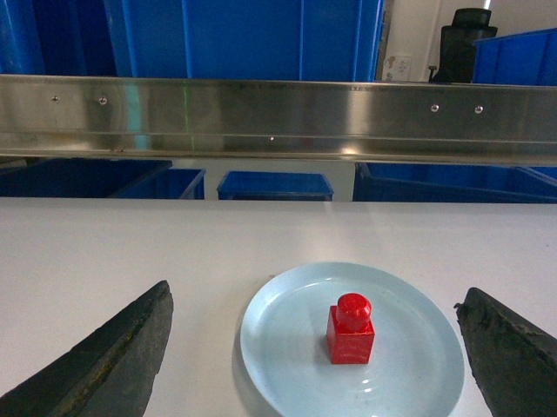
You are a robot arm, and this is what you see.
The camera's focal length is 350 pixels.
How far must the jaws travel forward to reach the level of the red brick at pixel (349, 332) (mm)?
118
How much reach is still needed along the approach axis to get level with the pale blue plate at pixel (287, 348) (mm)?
129
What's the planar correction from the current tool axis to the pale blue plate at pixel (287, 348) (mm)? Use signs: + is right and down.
-10, +183
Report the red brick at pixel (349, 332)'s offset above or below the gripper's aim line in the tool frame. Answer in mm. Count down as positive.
+149
